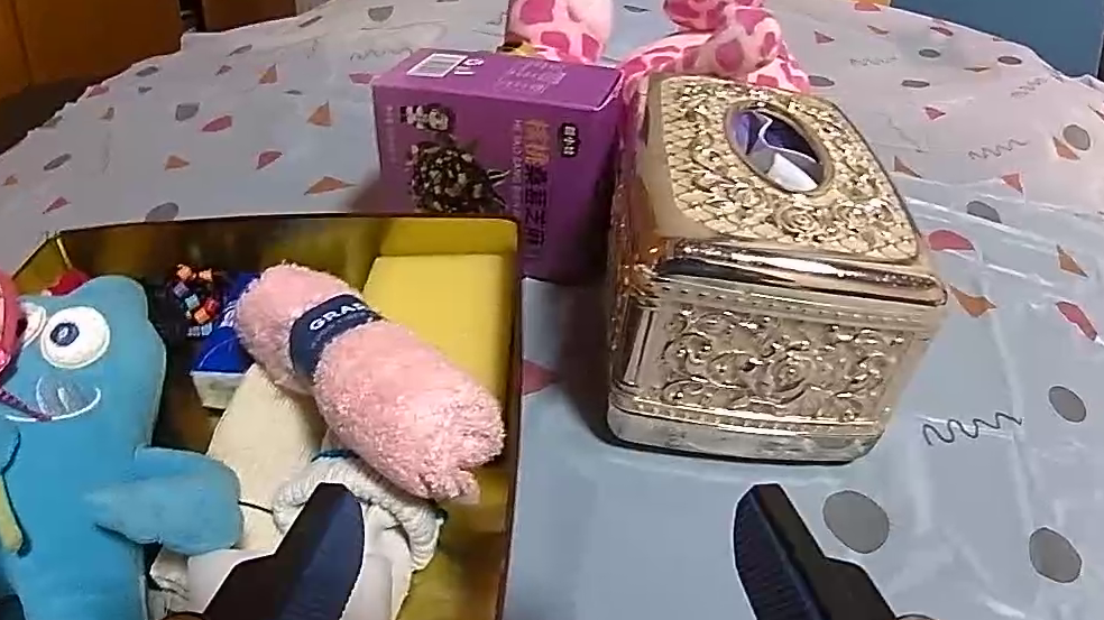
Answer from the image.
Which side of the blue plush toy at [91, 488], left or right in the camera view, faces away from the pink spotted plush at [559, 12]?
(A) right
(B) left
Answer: (B) left
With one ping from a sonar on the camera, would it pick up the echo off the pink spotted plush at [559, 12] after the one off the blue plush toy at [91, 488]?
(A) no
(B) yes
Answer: (B) yes
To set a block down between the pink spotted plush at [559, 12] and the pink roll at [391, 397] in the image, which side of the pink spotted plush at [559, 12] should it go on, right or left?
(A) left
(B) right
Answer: (A) left
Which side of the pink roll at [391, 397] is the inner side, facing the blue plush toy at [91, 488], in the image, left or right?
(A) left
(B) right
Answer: (A) left
